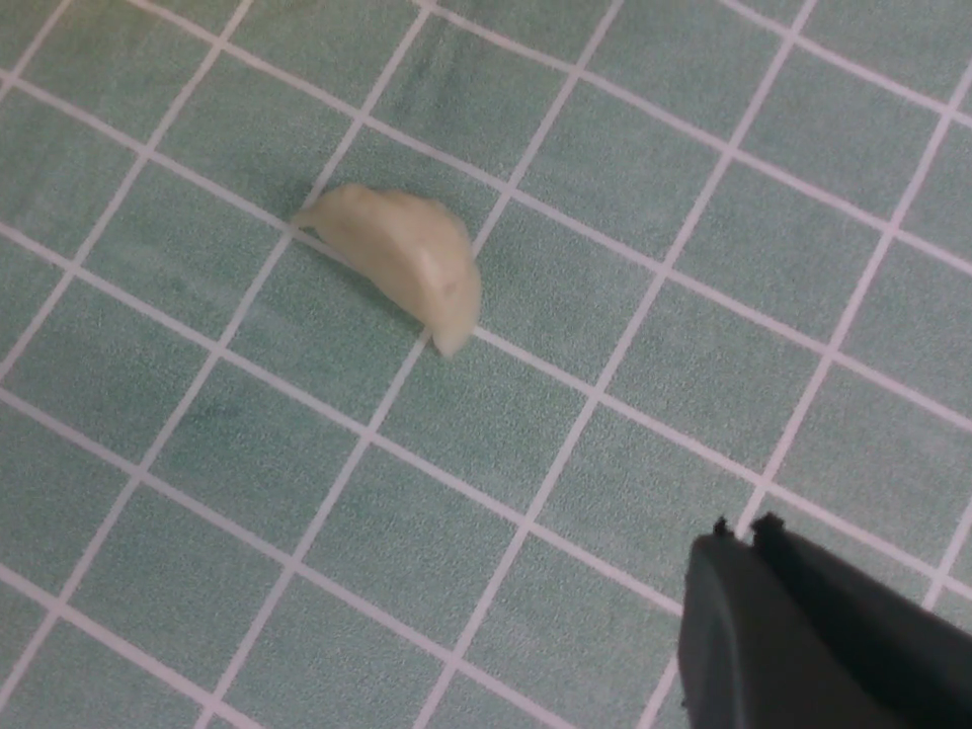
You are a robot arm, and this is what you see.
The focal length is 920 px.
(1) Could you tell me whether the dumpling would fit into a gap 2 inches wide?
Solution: Yes
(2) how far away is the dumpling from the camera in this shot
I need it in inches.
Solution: That's 9.1 inches.
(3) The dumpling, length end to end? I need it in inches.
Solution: Looks like 2.0 inches.
